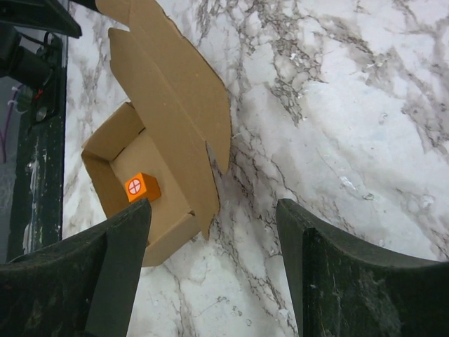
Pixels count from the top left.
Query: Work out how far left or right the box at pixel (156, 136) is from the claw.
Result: Left 6.6 cm.
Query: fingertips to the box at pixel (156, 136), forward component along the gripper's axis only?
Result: About 13.9 cm.
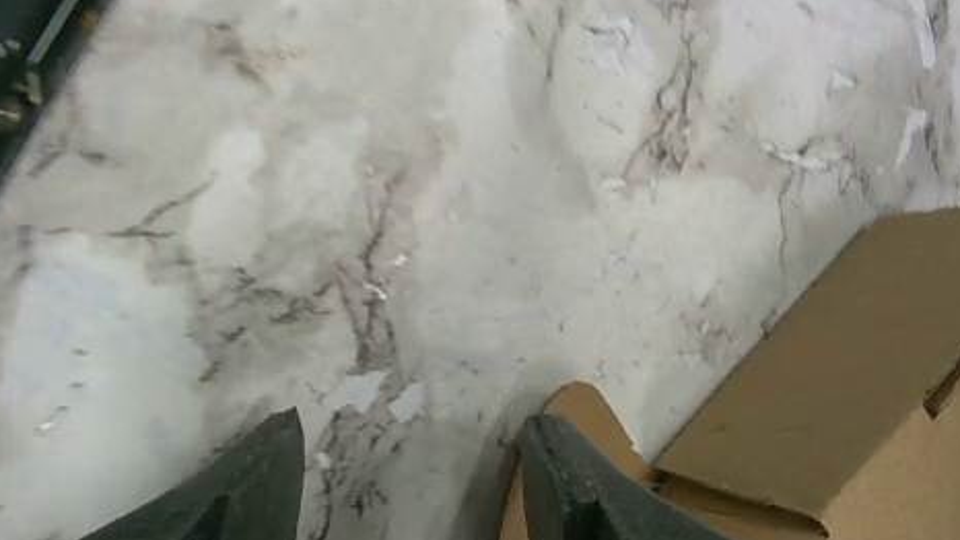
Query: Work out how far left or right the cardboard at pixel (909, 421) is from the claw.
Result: Right 8.7 cm.
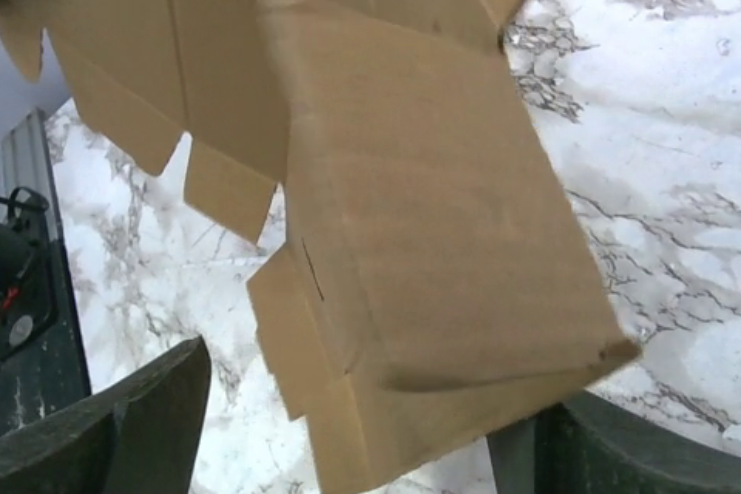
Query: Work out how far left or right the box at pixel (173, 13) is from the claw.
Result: Left 6.2 cm.
